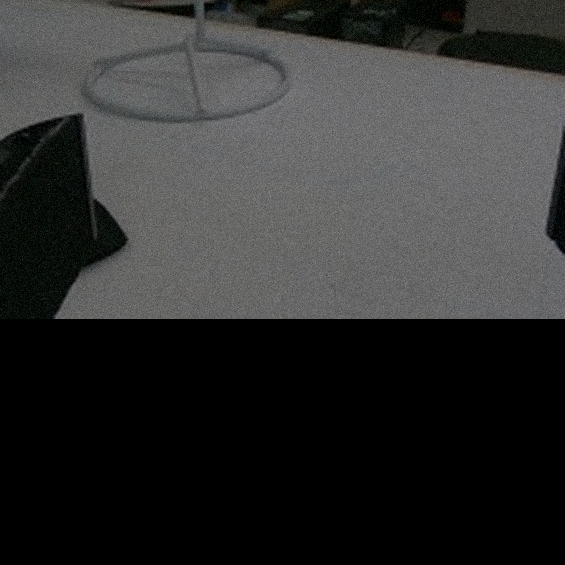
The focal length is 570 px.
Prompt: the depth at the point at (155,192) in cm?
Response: 25.5

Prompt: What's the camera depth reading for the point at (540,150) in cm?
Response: 29.8

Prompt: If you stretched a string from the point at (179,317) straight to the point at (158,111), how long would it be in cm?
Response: 16.6

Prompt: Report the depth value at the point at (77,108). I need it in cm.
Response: 33.7

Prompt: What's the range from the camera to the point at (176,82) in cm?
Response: 37.7

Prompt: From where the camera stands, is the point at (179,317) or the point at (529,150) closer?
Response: point at (179,317)

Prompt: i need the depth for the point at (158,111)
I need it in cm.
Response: 32.8

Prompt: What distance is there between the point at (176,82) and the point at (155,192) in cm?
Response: 14.0

